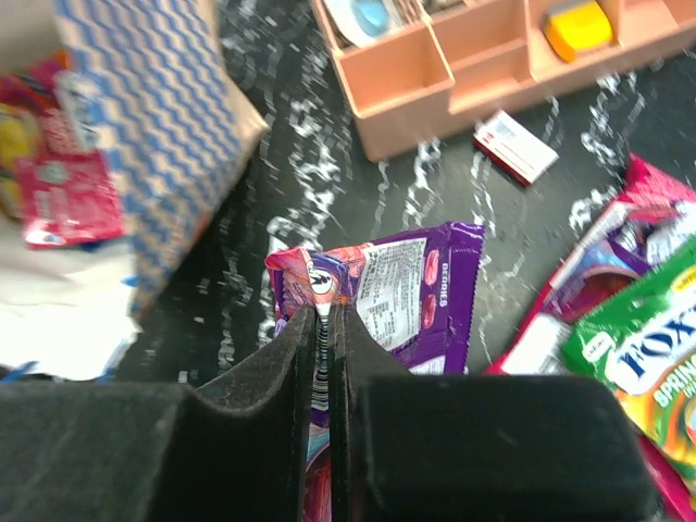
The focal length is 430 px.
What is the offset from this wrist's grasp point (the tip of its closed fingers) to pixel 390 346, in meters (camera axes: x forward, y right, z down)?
(0.039, 0.027, 0.019)

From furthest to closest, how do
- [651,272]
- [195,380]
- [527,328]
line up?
[195,380], [527,328], [651,272]

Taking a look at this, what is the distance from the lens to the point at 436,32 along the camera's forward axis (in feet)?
1.21

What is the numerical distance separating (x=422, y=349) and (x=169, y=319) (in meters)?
0.32

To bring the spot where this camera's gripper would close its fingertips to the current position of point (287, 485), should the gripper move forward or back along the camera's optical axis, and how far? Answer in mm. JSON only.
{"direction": "back", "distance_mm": 69}

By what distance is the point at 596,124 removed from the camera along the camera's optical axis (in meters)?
0.40

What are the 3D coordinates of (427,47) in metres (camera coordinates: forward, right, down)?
(0.371, 0.069, -0.190)

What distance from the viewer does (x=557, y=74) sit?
37.8 centimetres

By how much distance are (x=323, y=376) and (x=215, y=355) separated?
317mm

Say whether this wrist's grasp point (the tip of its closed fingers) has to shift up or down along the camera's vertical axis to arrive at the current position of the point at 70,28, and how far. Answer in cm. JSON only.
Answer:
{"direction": "up", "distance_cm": 12.5}

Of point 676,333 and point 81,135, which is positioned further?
point 81,135

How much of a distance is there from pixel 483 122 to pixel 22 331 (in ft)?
1.47

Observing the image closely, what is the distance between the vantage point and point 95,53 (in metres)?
0.21

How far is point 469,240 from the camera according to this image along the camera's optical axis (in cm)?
21.5

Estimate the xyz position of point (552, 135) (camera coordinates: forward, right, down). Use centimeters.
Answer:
(40.9, 19.7, -12.5)

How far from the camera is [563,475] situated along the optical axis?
30 millimetres

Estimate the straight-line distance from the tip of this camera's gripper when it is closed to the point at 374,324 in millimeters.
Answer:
37

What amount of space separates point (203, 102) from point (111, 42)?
0.08 meters

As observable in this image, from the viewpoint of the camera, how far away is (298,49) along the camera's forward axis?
47.6 centimetres

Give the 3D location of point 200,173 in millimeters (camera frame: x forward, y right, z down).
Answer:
(294, -102, -63)

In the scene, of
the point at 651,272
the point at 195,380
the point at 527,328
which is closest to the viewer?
the point at 651,272

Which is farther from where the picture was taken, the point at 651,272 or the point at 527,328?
the point at 527,328

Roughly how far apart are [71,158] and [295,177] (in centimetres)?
21.1

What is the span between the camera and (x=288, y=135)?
1.498 ft

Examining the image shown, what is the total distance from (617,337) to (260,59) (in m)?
0.45

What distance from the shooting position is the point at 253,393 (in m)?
0.07
